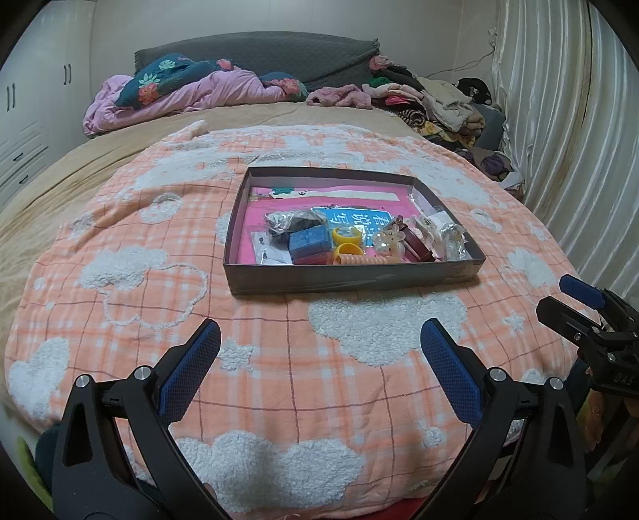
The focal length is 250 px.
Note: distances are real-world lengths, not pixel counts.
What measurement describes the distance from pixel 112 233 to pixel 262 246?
25.6cm

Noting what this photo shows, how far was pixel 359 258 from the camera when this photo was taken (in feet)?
0.858

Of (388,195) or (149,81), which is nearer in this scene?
(388,195)

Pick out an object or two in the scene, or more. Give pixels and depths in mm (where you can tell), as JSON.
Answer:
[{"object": "curtain", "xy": [558, 120]}, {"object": "orange coil tie", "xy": [365, 260]}, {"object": "blue case", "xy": [309, 240], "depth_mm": 255}, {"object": "shallow dark box", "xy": [351, 277], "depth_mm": 234}, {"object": "orange checked blanket", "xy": [280, 380], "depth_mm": 178}]

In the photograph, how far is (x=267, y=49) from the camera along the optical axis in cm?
144.7

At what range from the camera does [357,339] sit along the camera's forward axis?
8.46 inches

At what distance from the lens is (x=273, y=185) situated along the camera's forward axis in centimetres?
39.3

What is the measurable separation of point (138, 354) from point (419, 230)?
1.148 ft

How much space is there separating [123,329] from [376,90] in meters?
1.977

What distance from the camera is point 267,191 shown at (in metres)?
0.385

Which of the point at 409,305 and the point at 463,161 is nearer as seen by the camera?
the point at 409,305

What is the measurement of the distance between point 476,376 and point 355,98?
1.654 metres

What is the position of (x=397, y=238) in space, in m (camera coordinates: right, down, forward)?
(0.093, -0.019, 0.282)

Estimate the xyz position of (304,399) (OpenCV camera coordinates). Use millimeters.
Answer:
(-12, 113, 169)

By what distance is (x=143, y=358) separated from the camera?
0.546ft

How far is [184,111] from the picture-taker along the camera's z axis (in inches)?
44.18

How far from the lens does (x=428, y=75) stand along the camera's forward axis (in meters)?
1.700

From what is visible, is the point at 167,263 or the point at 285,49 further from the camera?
the point at 285,49
